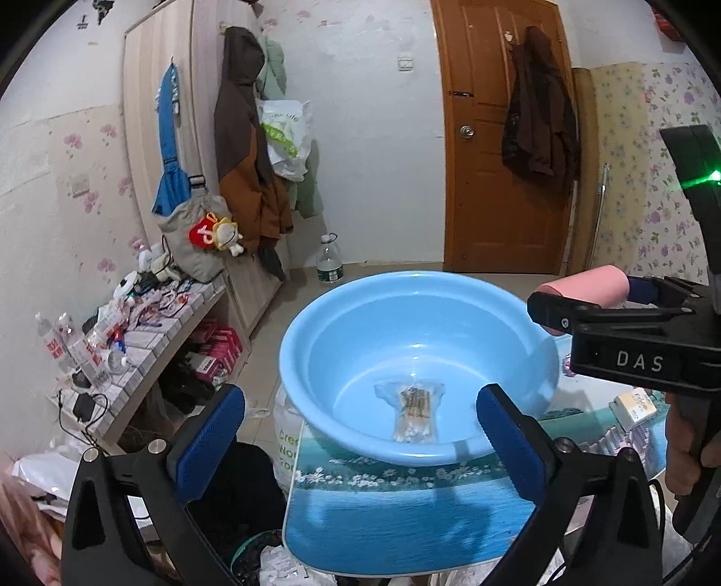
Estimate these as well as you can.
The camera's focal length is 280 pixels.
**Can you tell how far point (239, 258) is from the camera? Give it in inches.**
41.6 in

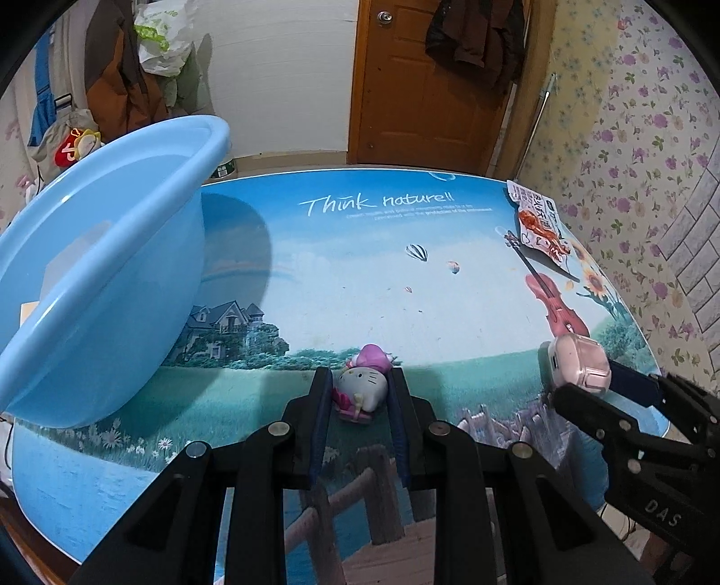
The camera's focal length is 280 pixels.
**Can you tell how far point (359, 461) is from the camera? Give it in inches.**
4.3 in

